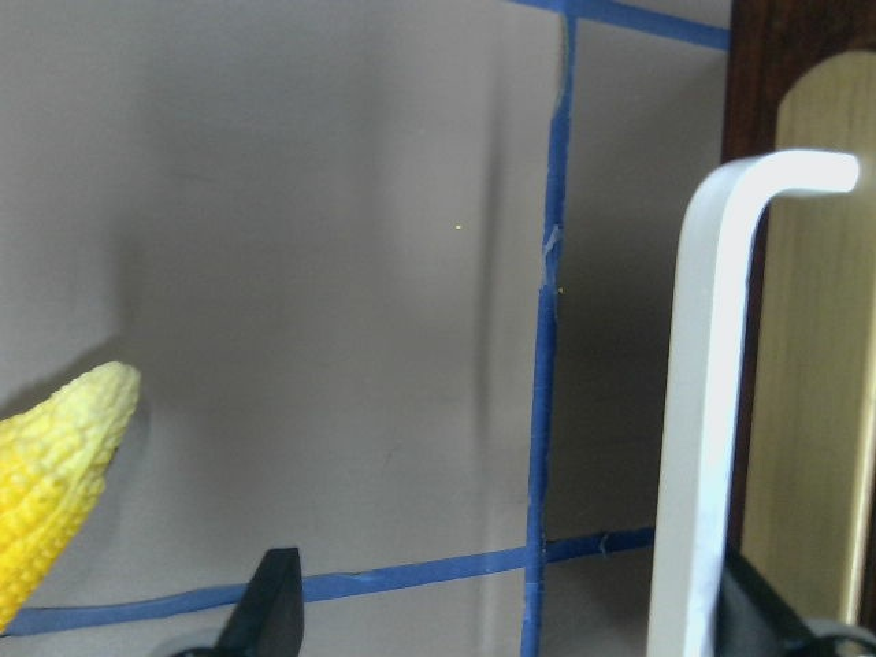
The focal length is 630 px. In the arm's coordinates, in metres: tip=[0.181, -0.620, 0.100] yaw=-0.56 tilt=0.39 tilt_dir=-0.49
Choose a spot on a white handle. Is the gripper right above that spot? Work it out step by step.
White handle: at (726, 208)
Spot straight below the gripper: (376, 453)
Error right in the image ≈ 0.036 m
Error up in the image ≈ 0.084 m
Image right, in the arm's axes = (cos(yaw), sin(yaw)) = (cos(-0.56), sin(-0.56)) = (0.847, -0.531)
Image up, in the arm's axes = (-sin(yaw), cos(yaw)) = (0.531, 0.847)
Move = error right × image right + error up × image up = 0.036 × (0.847, -0.531) + 0.084 × (0.531, 0.847) = (0.075, 0.052) m
Goal = tip + move = (0.181, -0.620) + (0.075, 0.052) = (0.256, -0.568) m
Distance to move = √(0.075² + 0.052²) = 0.091 m
Lined up (within 0.02 m)? 0.091 ≥ 0.02, so no
